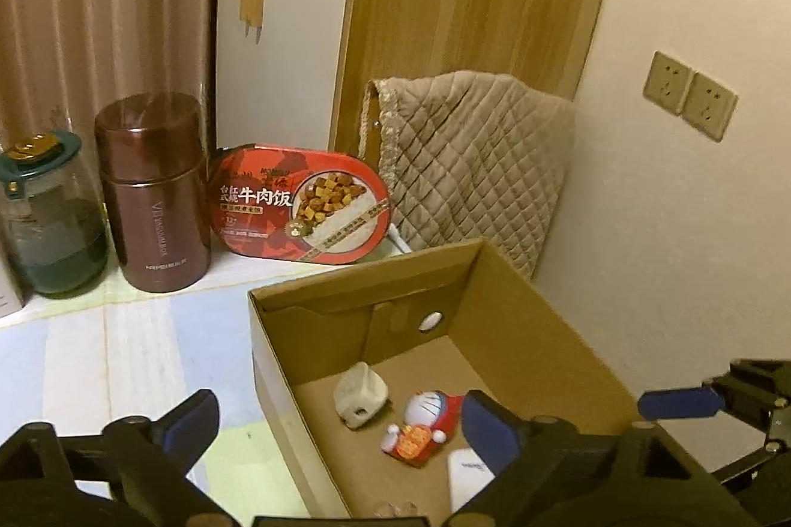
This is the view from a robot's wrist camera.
Prompt: If the image is read out row by row starting from the top, is the white plug adapter reached after the brown flask?
(a) no
(b) yes
Response: b

Prompt: If you numbered the brown flask and the white plug adapter from right to left, which would get number 1: the brown flask or the white plug adapter?
(a) the white plug adapter
(b) the brown flask
Response: a

Prompt: If this photo were turned upside down, which would then appear higher in it: the brown flask or the white plug adapter?
(a) the white plug adapter
(b) the brown flask
Response: a

